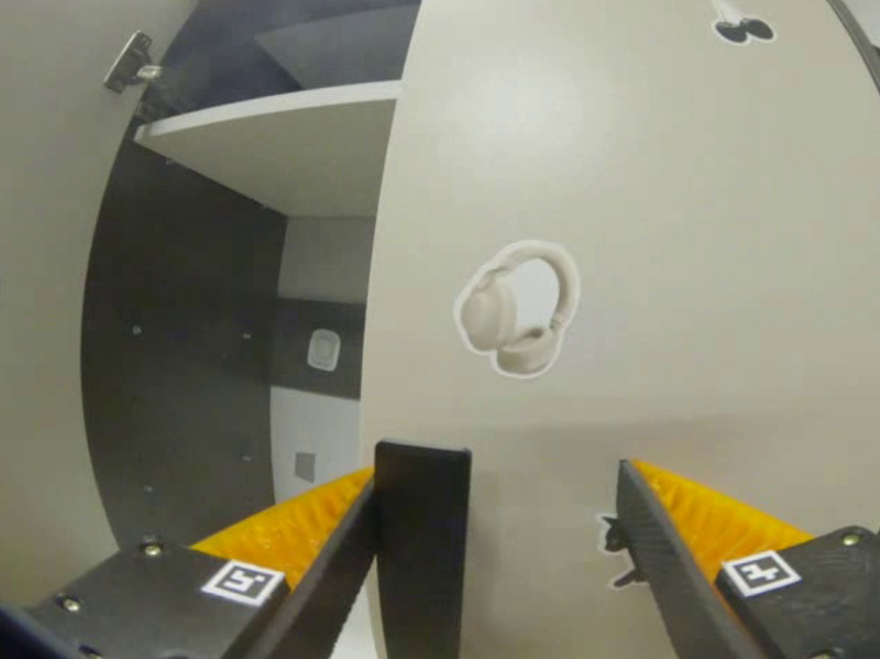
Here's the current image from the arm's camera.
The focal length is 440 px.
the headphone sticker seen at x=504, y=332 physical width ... 1.7in
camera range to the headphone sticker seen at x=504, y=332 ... 6.3in
